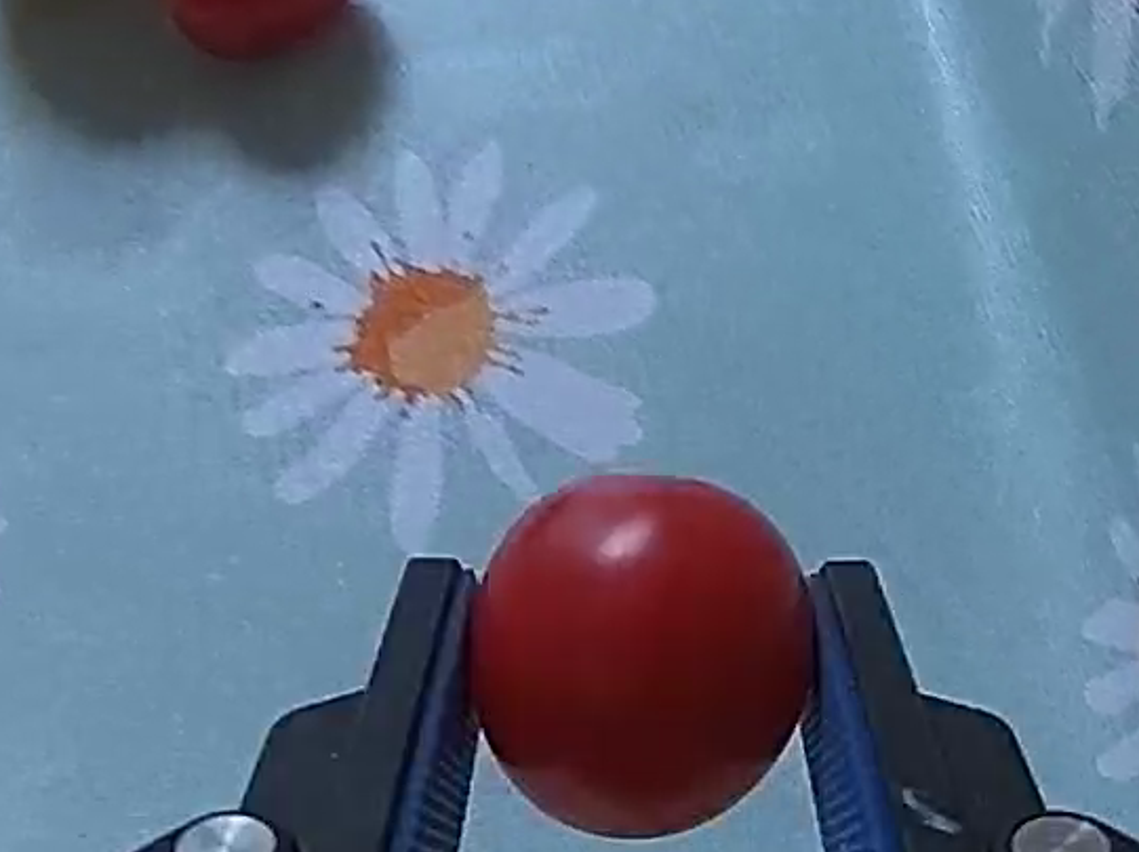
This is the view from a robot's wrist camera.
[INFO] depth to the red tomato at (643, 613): 10.2 centimetres
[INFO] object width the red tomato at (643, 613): 2.9 centimetres
